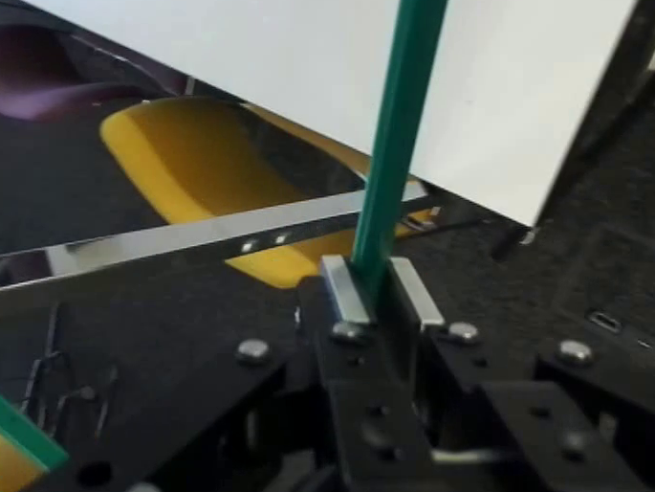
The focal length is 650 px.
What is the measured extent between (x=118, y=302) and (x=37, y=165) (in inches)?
27.84

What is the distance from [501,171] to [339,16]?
25.7cm

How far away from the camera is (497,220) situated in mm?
1469

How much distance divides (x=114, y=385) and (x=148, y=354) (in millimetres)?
277

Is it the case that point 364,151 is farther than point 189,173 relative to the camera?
No

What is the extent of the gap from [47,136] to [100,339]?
32.85 inches

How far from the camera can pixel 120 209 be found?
2.25 m

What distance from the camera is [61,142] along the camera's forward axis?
2.41m

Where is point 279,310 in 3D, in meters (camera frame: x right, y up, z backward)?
(-0.142, -0.185, -1.886)

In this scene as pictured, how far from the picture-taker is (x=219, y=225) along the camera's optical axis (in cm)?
48.0

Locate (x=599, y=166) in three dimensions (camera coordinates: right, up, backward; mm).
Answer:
(515, 156, -1339)

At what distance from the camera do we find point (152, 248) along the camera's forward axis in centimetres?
42.1

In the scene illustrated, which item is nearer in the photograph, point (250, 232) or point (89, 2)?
point (250, 232)

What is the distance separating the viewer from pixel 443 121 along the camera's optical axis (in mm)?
701

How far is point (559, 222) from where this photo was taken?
140.0 centimetres

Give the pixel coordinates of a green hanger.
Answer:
(407, 88)

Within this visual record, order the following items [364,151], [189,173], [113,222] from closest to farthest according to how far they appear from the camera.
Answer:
1. [364,151]
2. [189,173]
3. [113,222]

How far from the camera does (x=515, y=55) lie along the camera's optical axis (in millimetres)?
647
